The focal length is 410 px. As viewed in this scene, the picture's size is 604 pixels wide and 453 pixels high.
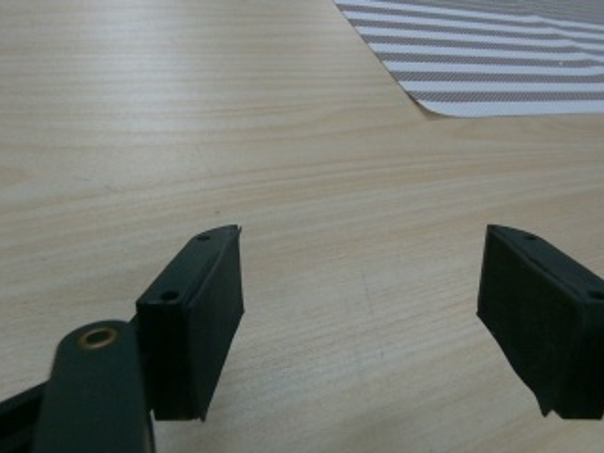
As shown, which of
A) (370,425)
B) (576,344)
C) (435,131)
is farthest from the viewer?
(435,131)

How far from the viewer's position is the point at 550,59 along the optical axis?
1.084 feet

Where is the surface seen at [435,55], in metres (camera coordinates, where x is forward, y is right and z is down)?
(0.286, 0.095, -0.122)

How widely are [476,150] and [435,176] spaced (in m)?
0.04

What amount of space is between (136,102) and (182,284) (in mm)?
145

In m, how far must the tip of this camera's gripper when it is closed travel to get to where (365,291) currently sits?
0.04

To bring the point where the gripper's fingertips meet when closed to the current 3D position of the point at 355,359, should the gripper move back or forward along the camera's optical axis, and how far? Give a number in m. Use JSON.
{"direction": "forward", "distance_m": 0.021}

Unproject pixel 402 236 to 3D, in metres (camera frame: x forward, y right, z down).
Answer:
(0.171, 0.043, 0.004)

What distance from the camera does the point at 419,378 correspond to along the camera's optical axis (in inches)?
5.25

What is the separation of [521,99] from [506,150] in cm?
7.0

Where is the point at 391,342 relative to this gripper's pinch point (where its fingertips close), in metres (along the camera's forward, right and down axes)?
(0.027, 0.014, 0.033)

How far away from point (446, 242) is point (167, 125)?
0.13 m

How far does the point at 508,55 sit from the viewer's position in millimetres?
316

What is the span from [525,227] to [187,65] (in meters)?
0.19

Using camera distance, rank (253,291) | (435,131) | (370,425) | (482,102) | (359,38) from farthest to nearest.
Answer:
(359,38) > (482,102) > (435,131) > (253,291) > (370,425)

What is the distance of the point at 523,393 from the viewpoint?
0.14m

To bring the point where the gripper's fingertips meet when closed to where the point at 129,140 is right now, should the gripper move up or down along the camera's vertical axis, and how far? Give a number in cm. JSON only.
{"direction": "up", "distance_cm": 4.3}

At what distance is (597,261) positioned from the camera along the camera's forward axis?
0.609 ft

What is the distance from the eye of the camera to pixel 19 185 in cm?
15.1

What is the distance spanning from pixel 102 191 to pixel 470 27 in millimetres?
322

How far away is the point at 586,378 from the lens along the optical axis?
0.215 ft

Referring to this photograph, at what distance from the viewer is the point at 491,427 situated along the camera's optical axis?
12.7 centimetres

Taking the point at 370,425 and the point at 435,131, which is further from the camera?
the point at 435,131

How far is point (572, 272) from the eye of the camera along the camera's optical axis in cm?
7.2

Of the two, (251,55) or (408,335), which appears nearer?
(408,335)

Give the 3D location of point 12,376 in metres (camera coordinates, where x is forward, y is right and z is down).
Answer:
(0.113, -0.076, 0.040)

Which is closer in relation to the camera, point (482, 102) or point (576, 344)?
point (576, 344)
